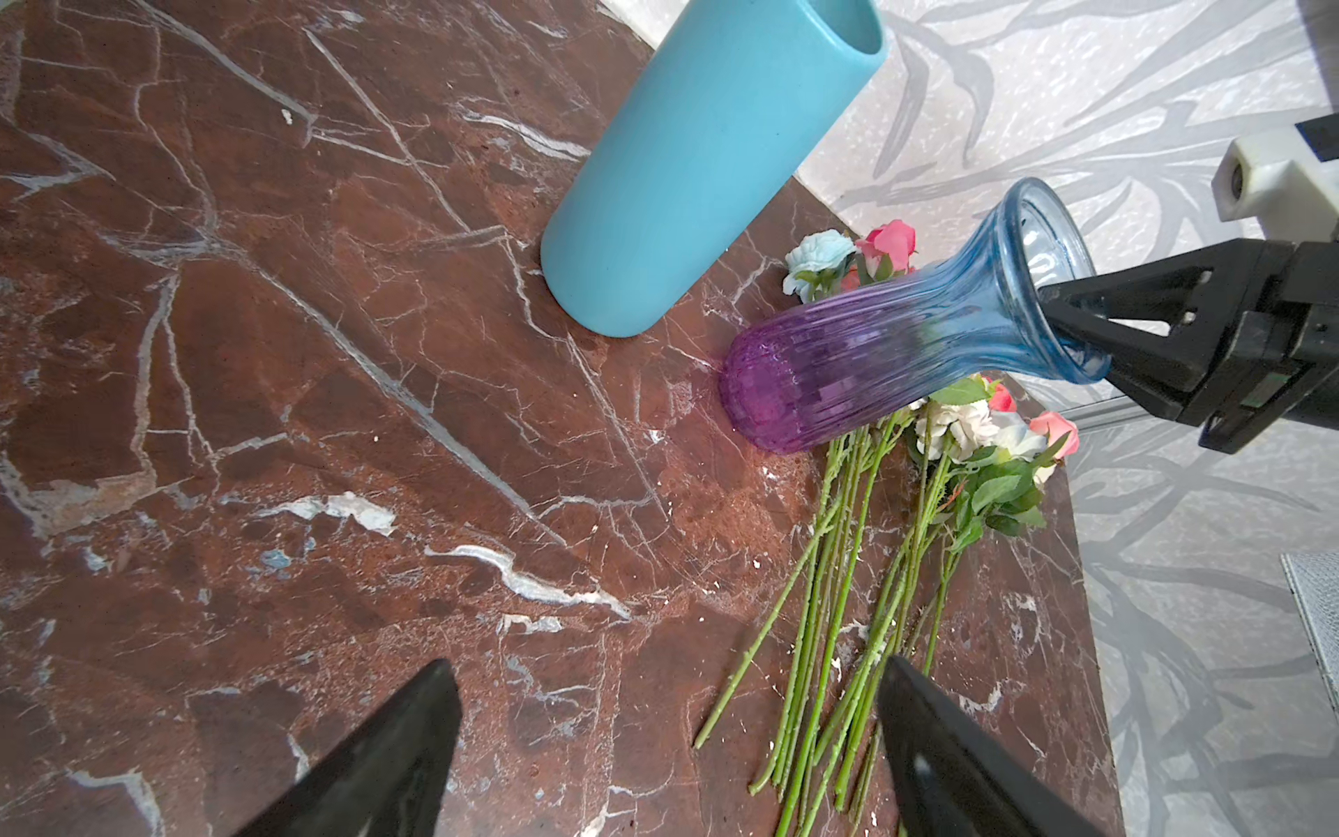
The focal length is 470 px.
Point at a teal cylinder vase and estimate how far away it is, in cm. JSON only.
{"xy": [755, 74], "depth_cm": 18.3}
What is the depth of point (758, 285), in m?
0.458
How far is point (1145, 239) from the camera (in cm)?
56.3
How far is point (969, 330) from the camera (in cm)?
26.0
